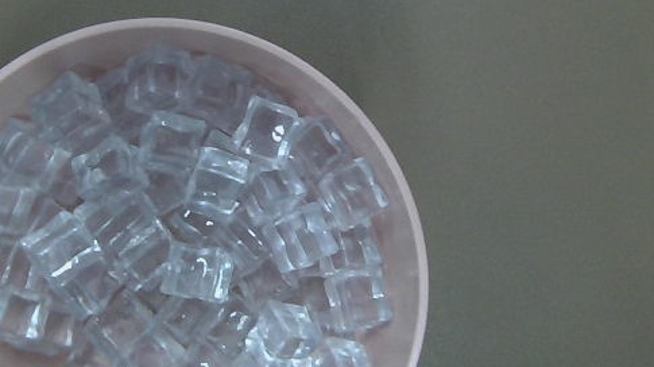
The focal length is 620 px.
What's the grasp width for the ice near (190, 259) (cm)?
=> About 3.1 cm, judging by the image.
